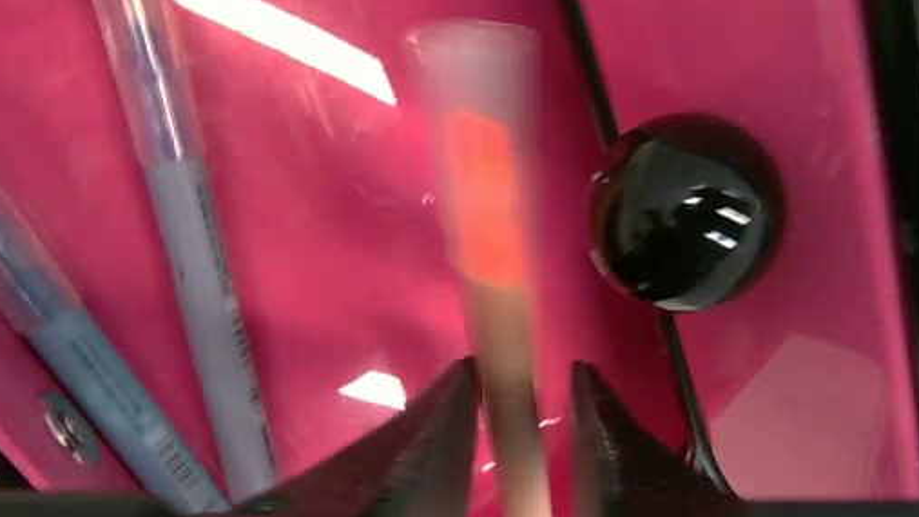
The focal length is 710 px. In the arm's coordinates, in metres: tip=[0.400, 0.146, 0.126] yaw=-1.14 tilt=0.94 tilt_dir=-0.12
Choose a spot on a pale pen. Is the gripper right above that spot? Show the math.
Pale pen: pixel (180, 233)
Spot straight below the gripper: (521, 376)
Error right in the picture ≈ -0.058 m
Error up in the picture ≈ 0.029 m
Picture right, in the arm's axes = (cos(yaw), sin(yaw)) = (cos(-1.14), sin(-1.14)) = (0.418, -0.909)
Picture up, in the arm's axes = (-sin(yaw), cos(yaw)) = (0.909, 0.418)
Move = error right * picture right + error up * picture up = -0.058 * (0.418, -0.909) + 0.029 * (0.909, 0.418) = (0.002, 0.065) m
New position = tip + move = (0.400, 0.146) + (0.002, 0.065) = (0.402, 0.211) m
Distance to move = sqrt(0.002^2 + 0.065^2) = 0.065 m
Lined up (within 0.02 m)? 0.065 >= 0.02, so no
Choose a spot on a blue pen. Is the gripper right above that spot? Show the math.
Blue pen: pixel (53, 332)
Spot straight below the gripper: (521, 376)
Error right in the picture ≈ -0.080 m
Error up in the picture ≈ 0.012 m
Picture right, in the arm's axes = (cos(yaw), sin(yaw)) = (cos(-1.14), sin(-1.14)) = (0.418, -0.909)
Picture up, in the arm's axes = (-sin(yaw), cos(yaw)) = (0.909, 0.418)
Move = error right * picture right + error up * picture up = -0.080 * (0.418, -0.909) + 0.012 * (0.909, 0.418) = (-0.023, 0.078) m
New position = tip + move = (0.400, 0.146) + (-0.023, 0.078) = (0.377, 0.224) m
Distance to move = sqrt((-0.023)^2 + 0.078^2) = 0.081 m
Lined up (within 0.02 m)? 0.081 >= 0.02, so no
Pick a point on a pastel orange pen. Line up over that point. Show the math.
Pastel orange pen: pixel (484, 214)
Spot straight below the gripper: (521, 376)
Error right in the picture ≈ -0.011 m
Error up in the picture ≈ 0.033 m
Picture right, in the arm's axes = (cos(yaw), sin(yaw)) = (cos(-1.14), sin(-1.14)) = (0.418, -0.909)
Picture up, in the arm's axes = (-sin(yaw), cos(yaw)) = (0.909, 0.418)
Move = error right * picture right + error up * picture up = -0.011 * (0.418, -0.909) + 0.033 * (0.909, 0.418) = (0.025, 0.024) m
New position = tip + move = (0.400, 0.146) + (0.025, 0.024) = (0.425, 0.170) m
Distance to move = sqrt(0.025^2 + 0.024^2) = 0.035 m
Lined up before moving (within 0.02 m)? 0.035 >= 0.02, so no
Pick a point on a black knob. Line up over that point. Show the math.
Black knob: pixel (684, 211)
Spot straight below the gripper: (521, 376)
Error right in the picture ≈ -0.004 m
Error up in the picture ≈ 0.034 m
Picture right, in the arm's axes = (cos(yaw), sin(yaw)) = (cos(-1.14), sin(-1.14)) = (0.418, -0.909)
Picture up, in the arm's axes = (-sin(yaw), cos(yaw)) = (0.909, 0.418)
Move = error right * picture right + error up * picture up = -0.004 * (0.418, -0.909) + 0.034 * (0.909, 0.418) = (0.029, 0.018) m
New position = tip + move = (0.400, 0.146) + (0.029, 0.018) = (0.429, 0.164) m
Distance to move = sqrt(0.029^2 + 0.018^2) = 0.034 m
Lined up before moving (within 0.02 m)? 0.034 >= 0.02, so no
